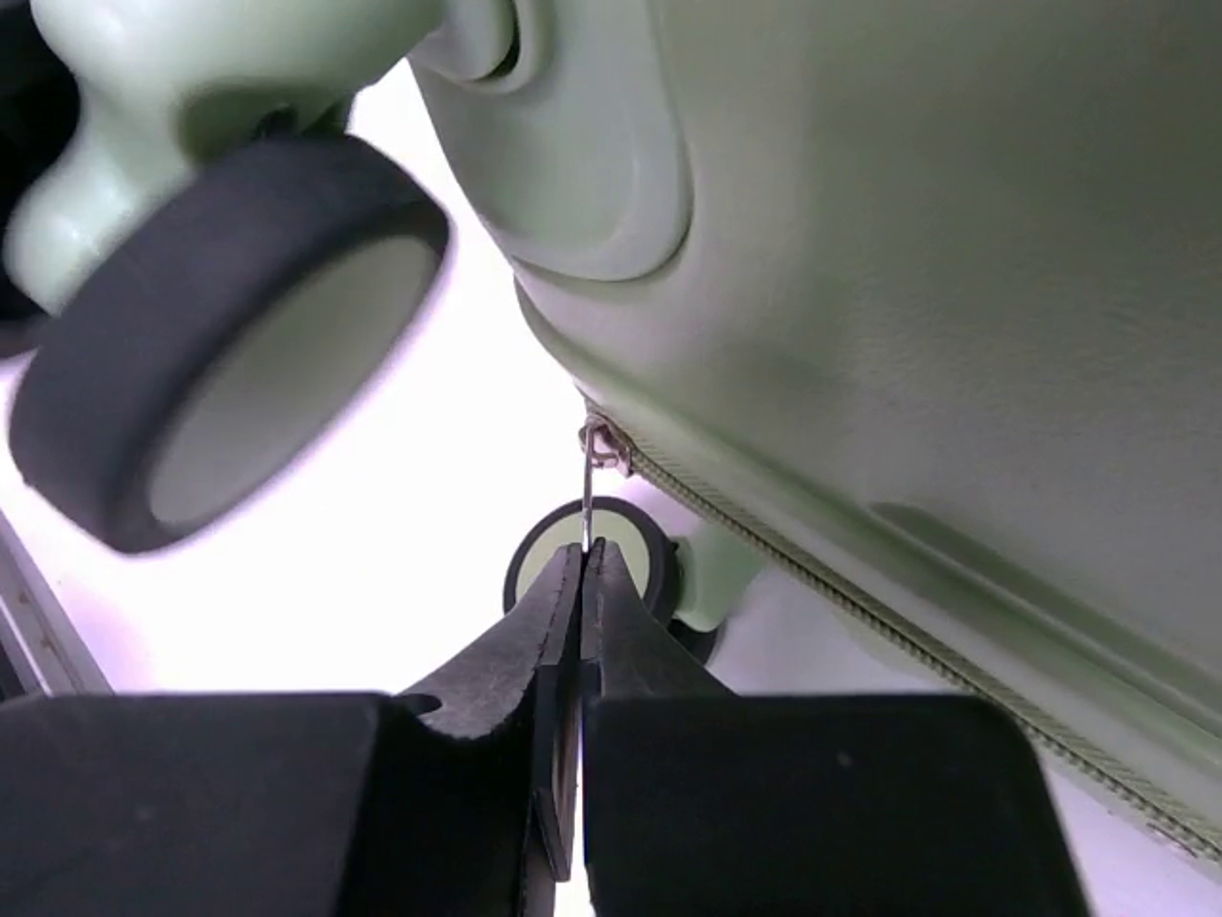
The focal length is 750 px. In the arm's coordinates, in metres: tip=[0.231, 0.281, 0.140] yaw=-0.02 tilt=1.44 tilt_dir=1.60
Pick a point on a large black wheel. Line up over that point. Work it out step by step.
Large black wheel: pixel (230, 335)
Where the gripper would land: (596, 550)
Offset right in the picture ≈ 0.001 m
Offset up in the picture ≈ -0.019 m (measured parallel to the ground, though from here the point appears above the landing spot)
Picture right, in the arm's axes = (cos(yaw), sin(yaw)) = (cos(-0.02), sin(-0.02)) = (1.000, -0.020)
Picture up, in the arm's axes = (-sin(yaw), cos(yaw)) = (0.020, 1.000)
Move = offset right × picture right + offset up × picture up = 0.001 × (1.000, -0.020) + (-0.019) × (0.020, 1.000) = (0.001, -0.019) m
New position = tip + move = (0.231, 0.281) + (0.001, -0.019) = (0.232, 0.262) m
Distance to move = √(0.001² + (-0.019)²) = 0.019 m
Already lined up (within 0.02 m)? 0.019 < 0.02, so yes
